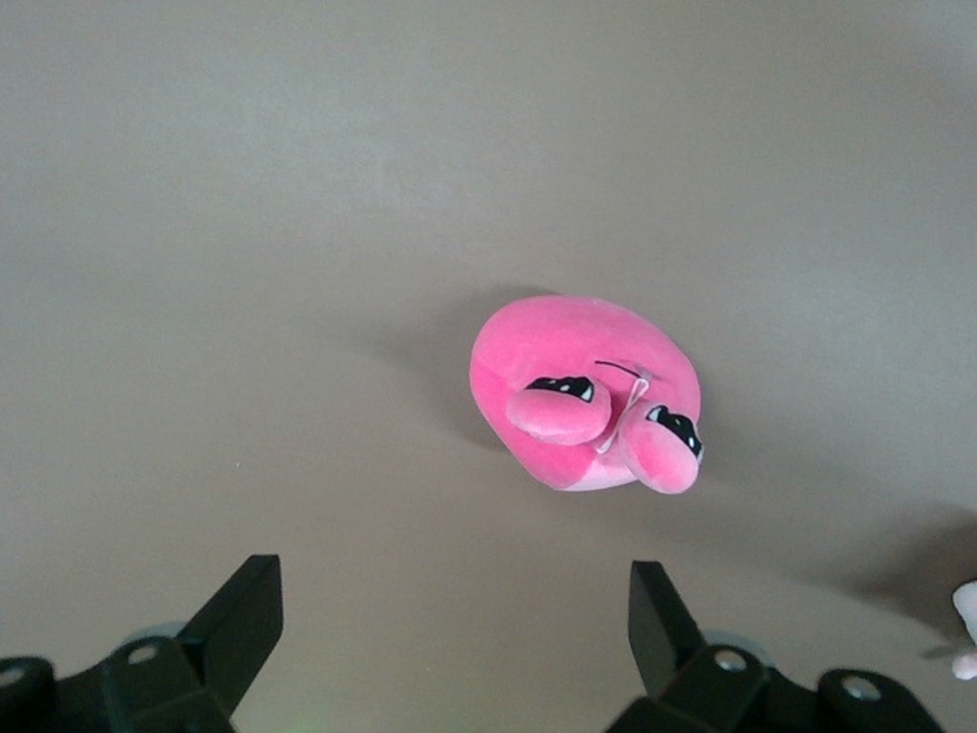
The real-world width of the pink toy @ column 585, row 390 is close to 17.5 cm.
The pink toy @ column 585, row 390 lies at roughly 35.0 cm from the camera.
